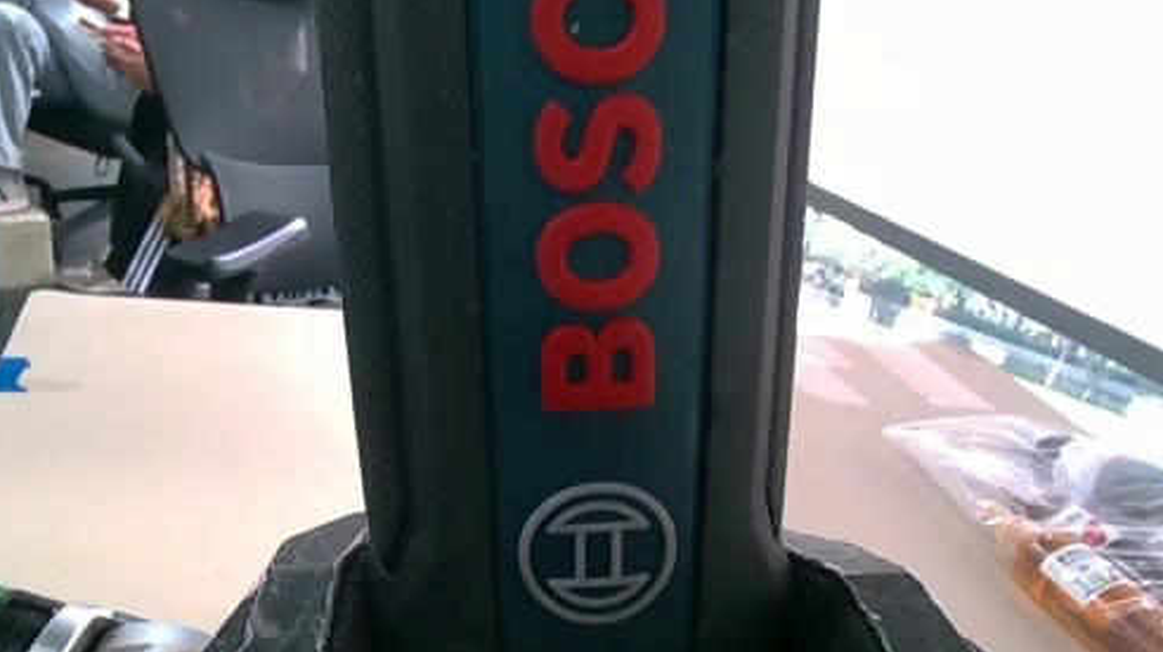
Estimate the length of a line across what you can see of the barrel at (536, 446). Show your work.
Actual span ≈ 3.2 cm
Edge pixels: (360, 446), (783, 446)
Span in the image = 783 - 360 = 423 px
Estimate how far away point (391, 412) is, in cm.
6.8
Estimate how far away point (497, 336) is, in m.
0.063
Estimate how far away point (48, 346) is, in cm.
56.3
